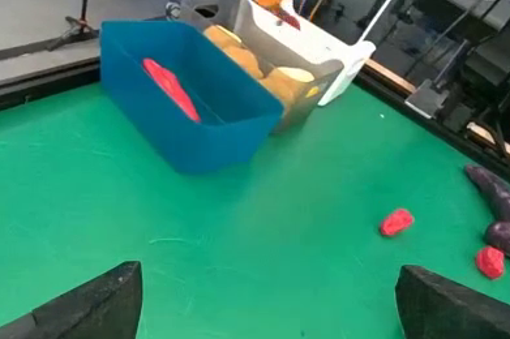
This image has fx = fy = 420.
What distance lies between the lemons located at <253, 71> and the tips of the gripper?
43.6 cm
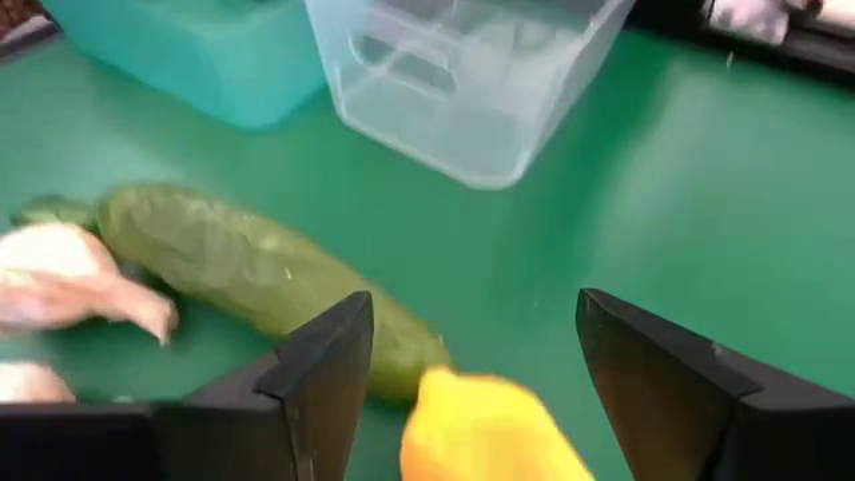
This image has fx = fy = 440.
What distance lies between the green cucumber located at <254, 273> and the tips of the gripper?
9.9 cm
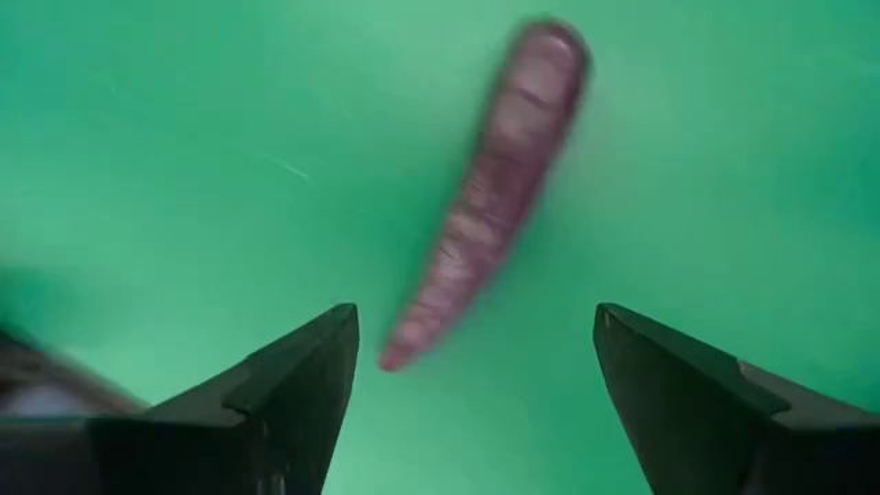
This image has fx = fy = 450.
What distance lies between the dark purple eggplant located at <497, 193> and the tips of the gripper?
8.4 cm
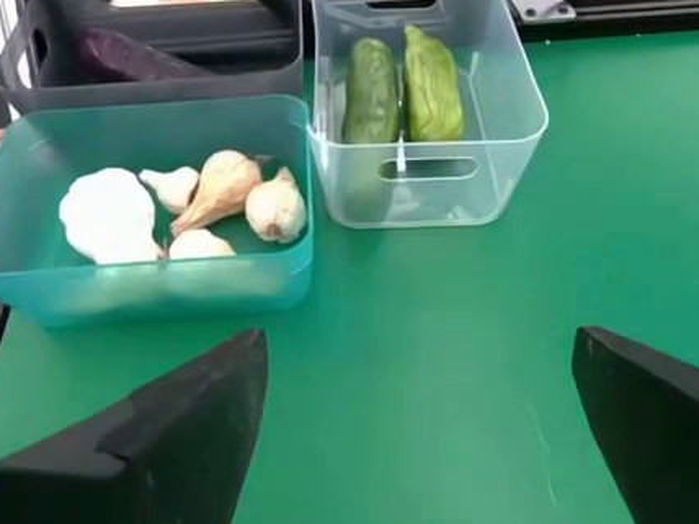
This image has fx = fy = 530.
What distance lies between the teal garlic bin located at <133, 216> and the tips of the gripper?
27.2 cm
